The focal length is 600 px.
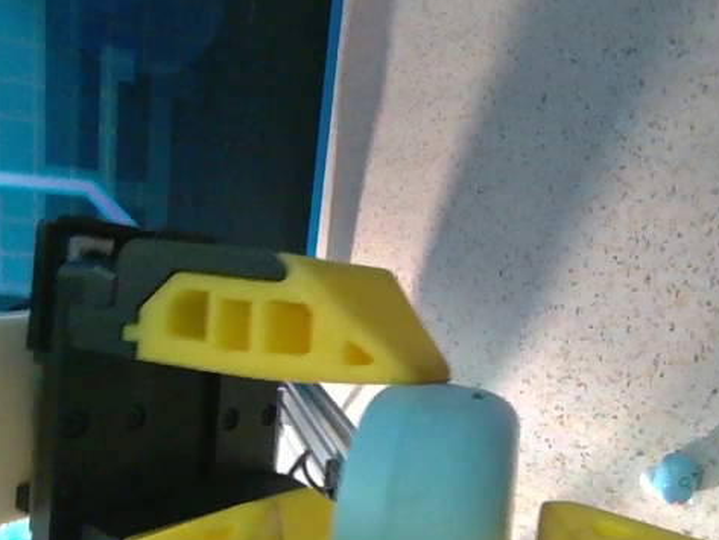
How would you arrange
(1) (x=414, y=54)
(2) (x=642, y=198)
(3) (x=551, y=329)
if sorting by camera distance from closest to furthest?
(2) (x=642, y=198) < (3) (x=551, y=329) < (1) (x=414, y=54)

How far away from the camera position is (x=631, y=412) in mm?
261

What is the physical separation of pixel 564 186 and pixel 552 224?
0.021 metres

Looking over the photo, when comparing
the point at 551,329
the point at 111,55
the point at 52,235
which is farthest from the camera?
the point at 111,55

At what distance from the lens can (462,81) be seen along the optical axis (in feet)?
1.396

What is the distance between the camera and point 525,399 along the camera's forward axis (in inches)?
13.19

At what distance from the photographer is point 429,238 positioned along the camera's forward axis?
0.458 metres

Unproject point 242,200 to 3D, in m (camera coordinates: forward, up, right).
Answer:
(0.758, 0.086, -0.144)

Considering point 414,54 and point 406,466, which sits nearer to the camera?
point 406,466

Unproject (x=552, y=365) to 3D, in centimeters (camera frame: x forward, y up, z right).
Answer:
(31.5, -5.2, 10.5)

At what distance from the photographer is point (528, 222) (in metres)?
0.344

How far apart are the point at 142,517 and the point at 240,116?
2.123 feet

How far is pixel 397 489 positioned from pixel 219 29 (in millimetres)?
721

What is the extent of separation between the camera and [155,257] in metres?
0.132

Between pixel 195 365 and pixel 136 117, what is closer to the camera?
pixel 195 365

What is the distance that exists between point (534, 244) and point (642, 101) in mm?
97

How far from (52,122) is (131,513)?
629 mm

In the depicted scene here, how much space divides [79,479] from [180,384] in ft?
0.108

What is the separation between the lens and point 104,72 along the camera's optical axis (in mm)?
681

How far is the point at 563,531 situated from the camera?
7.4 cm

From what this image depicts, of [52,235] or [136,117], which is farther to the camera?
[136,117]

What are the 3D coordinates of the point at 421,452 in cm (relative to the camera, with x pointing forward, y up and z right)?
(8.4, -2.6, 0.9)

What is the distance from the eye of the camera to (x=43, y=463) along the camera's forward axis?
14.3cm
